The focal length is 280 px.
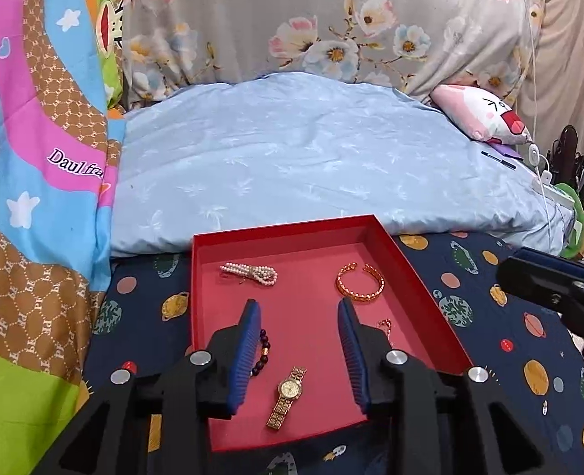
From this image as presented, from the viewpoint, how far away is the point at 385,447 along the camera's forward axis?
18.2 cm

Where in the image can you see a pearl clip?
(249, 273)

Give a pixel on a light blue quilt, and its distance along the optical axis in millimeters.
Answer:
[320, 157], 517 millimeters

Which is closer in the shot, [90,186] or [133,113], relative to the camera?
[90,186]

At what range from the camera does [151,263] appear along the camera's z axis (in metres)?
0.345

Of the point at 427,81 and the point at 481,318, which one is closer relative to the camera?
the point at 481,318

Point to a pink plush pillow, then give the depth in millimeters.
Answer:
[484, 117], 765 millimeters

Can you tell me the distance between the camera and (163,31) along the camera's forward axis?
2.274 feet

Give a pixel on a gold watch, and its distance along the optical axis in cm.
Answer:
(288, 396), 21.8 cm

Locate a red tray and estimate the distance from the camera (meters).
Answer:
[320,331], 0.283 meters

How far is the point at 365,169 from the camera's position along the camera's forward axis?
500 millimetres

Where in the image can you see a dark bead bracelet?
(263, 353)

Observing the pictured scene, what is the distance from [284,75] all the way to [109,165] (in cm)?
76.3

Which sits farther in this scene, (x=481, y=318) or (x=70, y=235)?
(x=481, y=318)

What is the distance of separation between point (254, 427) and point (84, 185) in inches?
15.60

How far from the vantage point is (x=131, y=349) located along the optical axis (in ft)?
0.811

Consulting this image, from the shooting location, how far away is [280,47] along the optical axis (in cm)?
84.0

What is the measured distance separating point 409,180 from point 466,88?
2.642 ft

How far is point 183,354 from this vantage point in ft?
0.825

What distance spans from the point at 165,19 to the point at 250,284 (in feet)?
3.145

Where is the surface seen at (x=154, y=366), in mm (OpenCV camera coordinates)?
(-141, 132, 236)

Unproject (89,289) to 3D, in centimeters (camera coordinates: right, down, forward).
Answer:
(-26.2, 6.8, 28.3)

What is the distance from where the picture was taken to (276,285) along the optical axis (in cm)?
32.7
